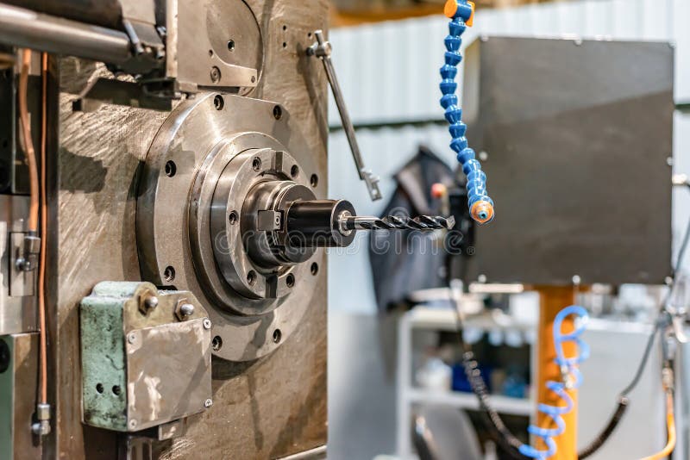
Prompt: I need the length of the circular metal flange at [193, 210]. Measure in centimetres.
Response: 31.9cm.

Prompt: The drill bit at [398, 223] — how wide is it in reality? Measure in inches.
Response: 0.6in.

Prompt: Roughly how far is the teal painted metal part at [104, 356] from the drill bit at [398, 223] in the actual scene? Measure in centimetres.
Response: 36.0cm.

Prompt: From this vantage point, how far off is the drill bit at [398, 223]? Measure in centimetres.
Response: 117.5cm.

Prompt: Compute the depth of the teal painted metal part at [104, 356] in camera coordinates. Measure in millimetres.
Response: 1078mm.

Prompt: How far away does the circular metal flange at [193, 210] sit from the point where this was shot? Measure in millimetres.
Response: 1185mm.

